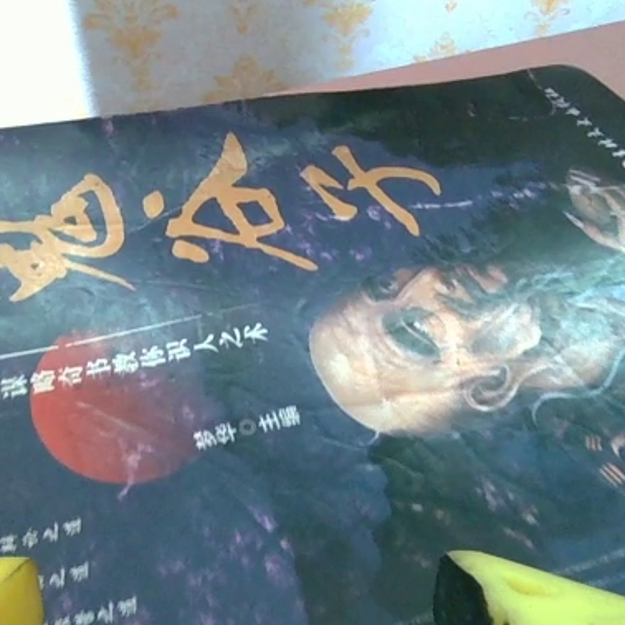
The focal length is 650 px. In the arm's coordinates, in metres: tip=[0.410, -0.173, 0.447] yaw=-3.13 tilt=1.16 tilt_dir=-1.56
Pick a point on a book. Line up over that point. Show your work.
Book: at (227, 361)
Spot straight below the gripper: (230, 620)
Error right in the image ~ 0.000 m
Error up in the image ~ 0.051 m
Image right, in the arm's axes = (cos(yaw), sin(yaw)) = (cos(-3.13), sin(-3.13)) = (-1.000, -0.012)
Image up, in the arm's axes = (-sin(yaw), cos(yaw)) = (0.012, -1.000)
Move = error right * image right + error up * image up = 0.000 * (-1.000, -0.012) + 0.051 * (0.012, -1.000) = (0.001, -0.051) m
New position = tip + move = (0.410, -0.173) + (0.001, -0.051) = (0.411, -0.224) m
Length of the move = sqrt(0.001**2 + (-0.051)**2) = 0.051 m
Already lined up (within 0.02 m)? 0.051 >= 0.02, so no
